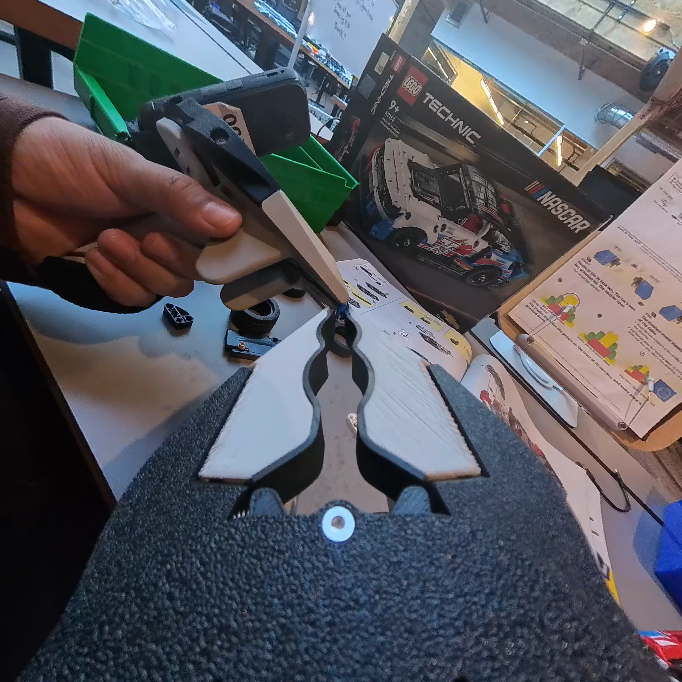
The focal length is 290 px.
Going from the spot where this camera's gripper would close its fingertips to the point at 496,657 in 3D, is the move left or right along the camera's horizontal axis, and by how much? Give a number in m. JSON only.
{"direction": "right", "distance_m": 0.021}

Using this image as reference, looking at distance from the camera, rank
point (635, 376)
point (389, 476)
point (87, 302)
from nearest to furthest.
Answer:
point (389, 476) → point (87, 302) → point (635, 376)

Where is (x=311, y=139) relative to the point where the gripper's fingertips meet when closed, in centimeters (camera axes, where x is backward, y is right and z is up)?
(-33.3, -5.0, 32.8)

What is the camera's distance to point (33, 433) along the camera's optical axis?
229mm

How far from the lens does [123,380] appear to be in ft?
0.631

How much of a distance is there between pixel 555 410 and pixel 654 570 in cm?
24.3

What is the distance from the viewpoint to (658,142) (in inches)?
176.03

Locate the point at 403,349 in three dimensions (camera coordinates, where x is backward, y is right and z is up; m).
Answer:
(-0.105, 0.023, -0.003)

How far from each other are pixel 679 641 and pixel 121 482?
457mm

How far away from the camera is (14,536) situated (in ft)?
0.621

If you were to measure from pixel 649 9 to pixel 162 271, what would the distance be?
716.0 cm

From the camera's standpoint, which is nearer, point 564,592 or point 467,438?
point 564,592

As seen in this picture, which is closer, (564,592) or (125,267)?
(564,592)

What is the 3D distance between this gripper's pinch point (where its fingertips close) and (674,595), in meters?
0.573

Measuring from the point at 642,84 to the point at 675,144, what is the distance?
1.076 m

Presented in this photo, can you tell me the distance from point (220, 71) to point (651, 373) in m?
0.980

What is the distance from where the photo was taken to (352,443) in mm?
257

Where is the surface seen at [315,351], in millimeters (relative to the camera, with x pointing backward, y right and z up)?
(-104, -9, -4)

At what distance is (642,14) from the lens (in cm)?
391.4

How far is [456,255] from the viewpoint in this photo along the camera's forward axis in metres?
0.483

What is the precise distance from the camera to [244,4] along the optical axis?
216.7 cm

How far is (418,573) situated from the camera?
0.045m

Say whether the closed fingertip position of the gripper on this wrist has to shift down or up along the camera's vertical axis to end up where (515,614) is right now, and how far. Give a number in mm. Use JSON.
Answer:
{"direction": "down", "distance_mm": 54}

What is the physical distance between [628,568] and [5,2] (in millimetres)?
959

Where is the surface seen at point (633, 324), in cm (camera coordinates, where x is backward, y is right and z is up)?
(-47.6, 48.6, 2.8)

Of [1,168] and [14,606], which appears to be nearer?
[1,168]

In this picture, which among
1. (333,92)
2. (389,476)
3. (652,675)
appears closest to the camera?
(652,675)
